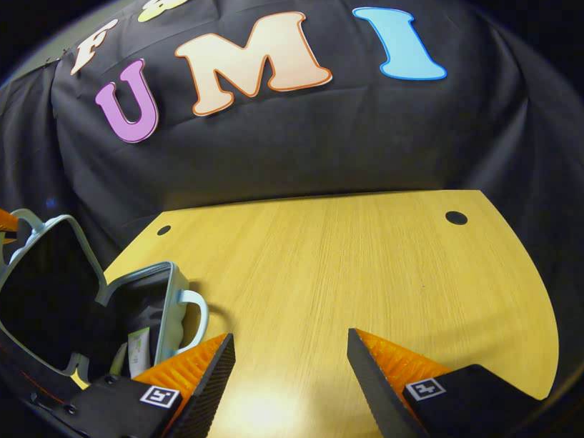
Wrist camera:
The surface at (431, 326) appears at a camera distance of 0.259 meters.
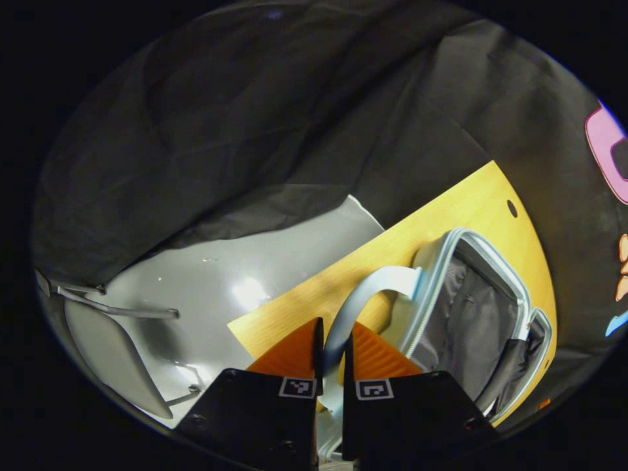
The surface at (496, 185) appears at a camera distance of 0.371 meters.
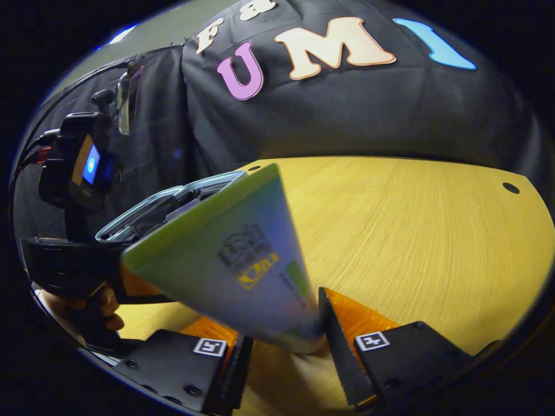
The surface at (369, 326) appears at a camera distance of 0.072 meters.
